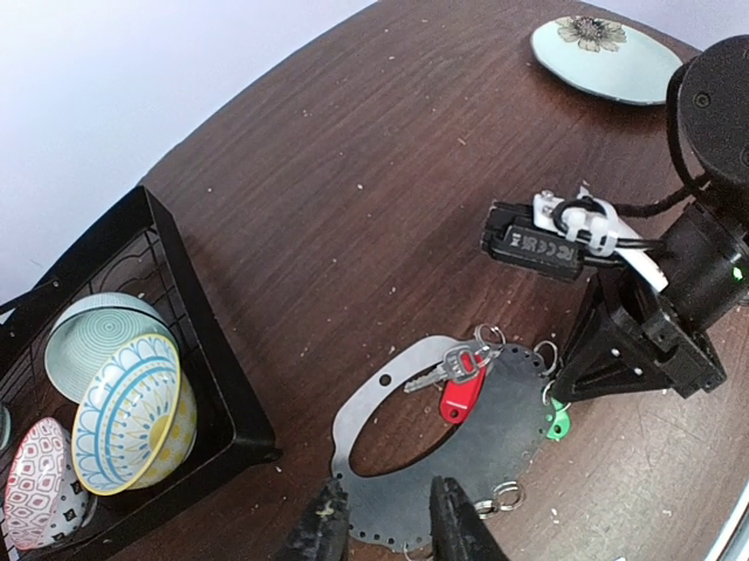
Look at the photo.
Measured directly from the gripper's fingertips, is the green tag at most 12cm away?

No.

Could you work out how the silver key at pixel x=451, y=368 must move to reach the green tag at pixel x=559, y=427, in terms of the camera's left/right, up/down and forward/back? [centimeters]

Right 7.1cm, down 3.7cm, back 3.0cm.

Which 3D move takes the red-tagged key at pixel x=459, y=396 to the silver key at pixel x=451, y=368, stated as camera left/right, up/down and forward/back distances? [centimeters]

Left 0.5cm, up 1.8cm, forward 0.9cm.

